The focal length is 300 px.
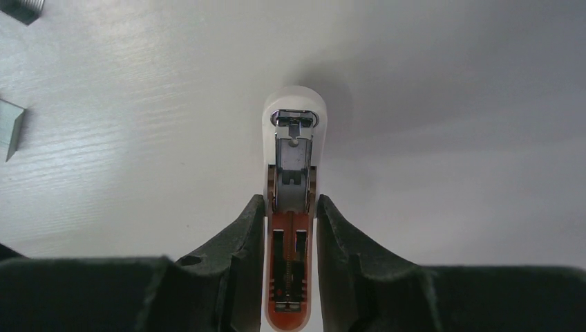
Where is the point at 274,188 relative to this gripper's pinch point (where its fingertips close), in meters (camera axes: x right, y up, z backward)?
(-0.008, 0.007, 0.012)

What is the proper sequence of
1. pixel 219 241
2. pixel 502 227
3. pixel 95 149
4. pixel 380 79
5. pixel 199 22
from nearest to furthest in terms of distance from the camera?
pixel 219 241 < pixel 199 22 < pixel 380 79 < pixel 95 149 < pixel 502 227

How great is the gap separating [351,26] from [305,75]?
0.091ft

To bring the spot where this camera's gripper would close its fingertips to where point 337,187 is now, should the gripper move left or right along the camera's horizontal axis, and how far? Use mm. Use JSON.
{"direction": "right", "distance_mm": 29}

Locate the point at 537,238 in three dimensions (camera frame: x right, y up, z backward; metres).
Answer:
(0.215, -0.064, -0.262)

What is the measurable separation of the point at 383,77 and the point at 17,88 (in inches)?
6.42

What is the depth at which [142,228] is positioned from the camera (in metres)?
0.21

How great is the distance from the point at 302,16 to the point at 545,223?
26.2 cm

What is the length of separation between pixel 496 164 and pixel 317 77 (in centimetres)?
13.4

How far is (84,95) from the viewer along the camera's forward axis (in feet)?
0.44

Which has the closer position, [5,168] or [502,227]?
[5,168]

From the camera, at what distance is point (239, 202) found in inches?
7.81

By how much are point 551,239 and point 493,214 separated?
91 mm

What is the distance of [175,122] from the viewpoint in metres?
0.15

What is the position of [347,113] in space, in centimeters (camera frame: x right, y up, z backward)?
(2.6, 2.6, -15.0)

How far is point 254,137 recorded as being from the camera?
0.16m

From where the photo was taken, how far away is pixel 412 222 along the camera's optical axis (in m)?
0.23

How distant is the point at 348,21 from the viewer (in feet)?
0.39

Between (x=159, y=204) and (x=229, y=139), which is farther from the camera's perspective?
(x=159, y=204)

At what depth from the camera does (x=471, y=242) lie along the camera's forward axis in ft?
0.86

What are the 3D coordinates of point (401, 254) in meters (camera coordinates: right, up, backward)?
(0.096, -0.080, -0.269)

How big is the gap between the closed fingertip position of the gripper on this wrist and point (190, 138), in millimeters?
63

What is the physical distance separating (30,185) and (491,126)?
0.27 metres

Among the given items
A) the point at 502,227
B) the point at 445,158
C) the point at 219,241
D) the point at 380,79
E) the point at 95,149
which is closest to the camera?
the point at 219,241

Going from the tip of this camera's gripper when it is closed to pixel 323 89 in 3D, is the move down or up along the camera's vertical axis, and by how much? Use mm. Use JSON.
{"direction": "up", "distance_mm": 53}

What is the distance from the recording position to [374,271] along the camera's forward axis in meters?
0.06
